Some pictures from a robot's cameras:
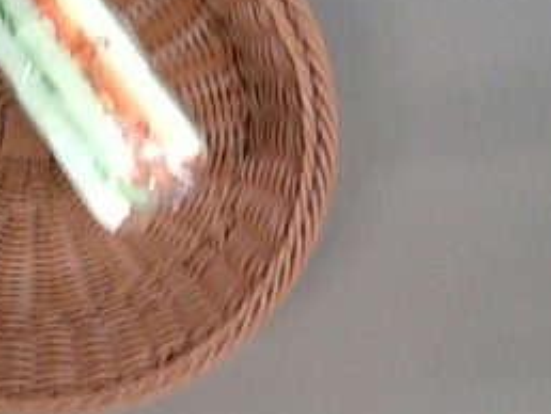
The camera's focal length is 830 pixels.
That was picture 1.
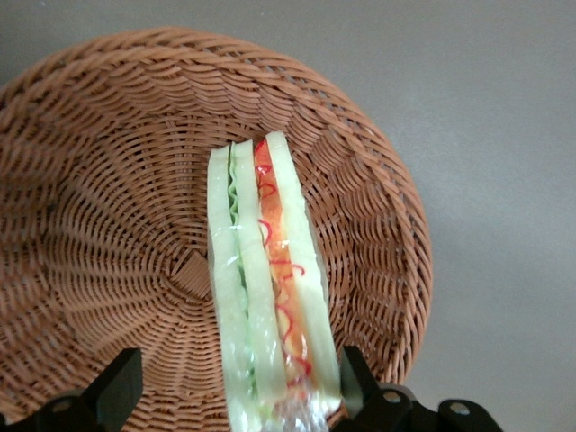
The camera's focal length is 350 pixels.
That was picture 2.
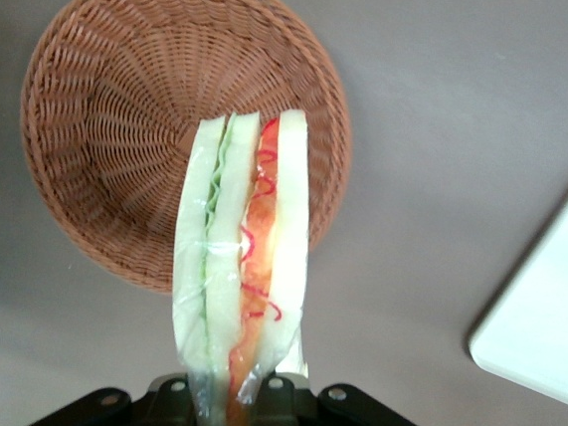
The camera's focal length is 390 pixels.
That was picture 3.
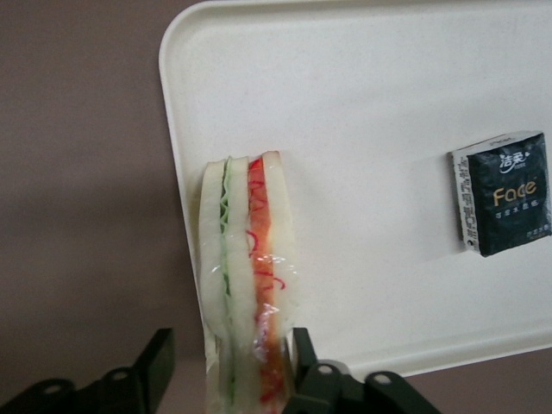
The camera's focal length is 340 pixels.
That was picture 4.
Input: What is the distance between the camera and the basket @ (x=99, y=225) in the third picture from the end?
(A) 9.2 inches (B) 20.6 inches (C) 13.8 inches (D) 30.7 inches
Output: (A) 9.2 inches
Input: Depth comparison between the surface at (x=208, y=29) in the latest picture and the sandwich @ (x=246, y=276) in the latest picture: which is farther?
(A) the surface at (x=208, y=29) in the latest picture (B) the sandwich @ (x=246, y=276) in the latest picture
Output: (A) the surface at (x=208, y=29) in the latest picture
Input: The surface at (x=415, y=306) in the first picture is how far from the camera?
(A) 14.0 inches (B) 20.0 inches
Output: (B) 20.0 inches
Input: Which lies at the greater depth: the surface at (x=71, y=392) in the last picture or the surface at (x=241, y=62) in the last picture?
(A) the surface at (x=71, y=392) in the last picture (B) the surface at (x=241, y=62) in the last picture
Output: (B) the surface at (x=241, y=62) in the last picture
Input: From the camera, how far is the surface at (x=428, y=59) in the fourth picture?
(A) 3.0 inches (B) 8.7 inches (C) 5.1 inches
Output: (B) 8.7 inches
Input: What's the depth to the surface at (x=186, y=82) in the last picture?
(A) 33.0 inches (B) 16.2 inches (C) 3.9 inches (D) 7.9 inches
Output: (D) 7.9 inches
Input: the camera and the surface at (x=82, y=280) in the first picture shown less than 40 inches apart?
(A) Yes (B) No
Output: (A) Yes
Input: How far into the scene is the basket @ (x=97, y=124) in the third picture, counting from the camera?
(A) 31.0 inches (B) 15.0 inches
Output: (B) 15.0 inches
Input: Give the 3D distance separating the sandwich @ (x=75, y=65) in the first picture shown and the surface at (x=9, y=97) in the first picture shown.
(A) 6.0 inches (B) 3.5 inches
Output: (B) 3.5 inches
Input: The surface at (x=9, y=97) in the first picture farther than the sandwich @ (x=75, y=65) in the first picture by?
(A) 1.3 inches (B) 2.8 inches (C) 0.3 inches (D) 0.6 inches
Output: (B) 2.8 inches
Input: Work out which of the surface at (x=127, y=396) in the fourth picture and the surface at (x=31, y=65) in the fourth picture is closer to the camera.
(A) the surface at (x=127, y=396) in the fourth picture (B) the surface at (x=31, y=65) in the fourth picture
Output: (A) the surface at (x=127, y=396) in the fourth picture
